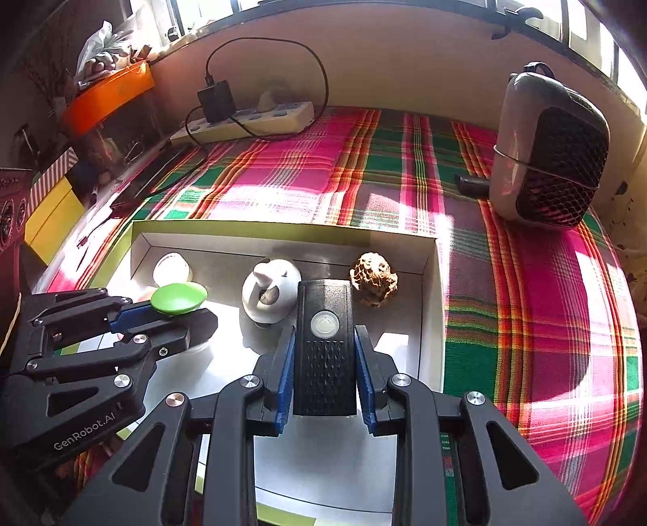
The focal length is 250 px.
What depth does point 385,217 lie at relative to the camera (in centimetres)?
18.6

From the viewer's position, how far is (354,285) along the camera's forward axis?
12.9 cm

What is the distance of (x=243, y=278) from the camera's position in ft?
0.539

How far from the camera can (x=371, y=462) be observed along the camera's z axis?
9.3cm

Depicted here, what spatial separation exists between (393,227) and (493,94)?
13.06 inches

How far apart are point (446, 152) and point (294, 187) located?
18.5cm

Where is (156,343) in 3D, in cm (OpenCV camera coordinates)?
(-7.8, 3.4, 9.4)

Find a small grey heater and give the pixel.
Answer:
(550,150)

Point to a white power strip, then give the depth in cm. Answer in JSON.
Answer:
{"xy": [259, 119], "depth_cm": 29.6}

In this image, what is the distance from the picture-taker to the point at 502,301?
133 millimetres

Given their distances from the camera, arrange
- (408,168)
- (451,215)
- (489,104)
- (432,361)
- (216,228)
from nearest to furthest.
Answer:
(432,361) < (216,228) < (451,215) < (408,168) < (489,104)

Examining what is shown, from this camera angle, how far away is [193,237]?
17.2cm

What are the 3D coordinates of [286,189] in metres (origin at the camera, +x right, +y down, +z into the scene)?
(-0.033, -0.075, 0.220)

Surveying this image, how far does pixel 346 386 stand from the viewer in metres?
0.097

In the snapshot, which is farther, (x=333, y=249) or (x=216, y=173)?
(x=216, y=173)

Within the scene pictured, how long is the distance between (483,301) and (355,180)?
5.98 inches

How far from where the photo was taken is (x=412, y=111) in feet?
1.082

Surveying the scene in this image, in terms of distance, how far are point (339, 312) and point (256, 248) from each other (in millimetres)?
81

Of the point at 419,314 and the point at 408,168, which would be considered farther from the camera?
the point at 408,168
